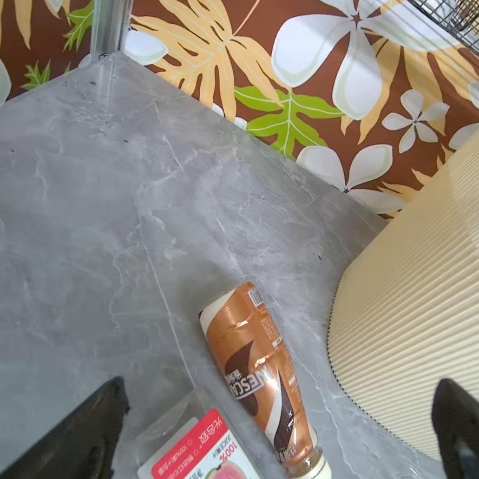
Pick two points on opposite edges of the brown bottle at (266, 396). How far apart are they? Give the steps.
Real size: about 4.8 cm
Edges: (244, 408), (297, 381)
Size in the image = sqrt((297 - 244)^2 + (408 - 381)^2) = 59 px
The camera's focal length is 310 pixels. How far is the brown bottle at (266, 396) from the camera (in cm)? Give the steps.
Distance = focal length * real size / size in the image = 310 * 4.8 / 59 = 25.2 cm
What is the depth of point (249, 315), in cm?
26.1
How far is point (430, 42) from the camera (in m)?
0.441
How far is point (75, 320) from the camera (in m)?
0.252
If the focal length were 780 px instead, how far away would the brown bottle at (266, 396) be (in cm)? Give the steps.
Distance = focal length * real size / size in the image = 780 * 4.8 / 59 = 63.5 cm
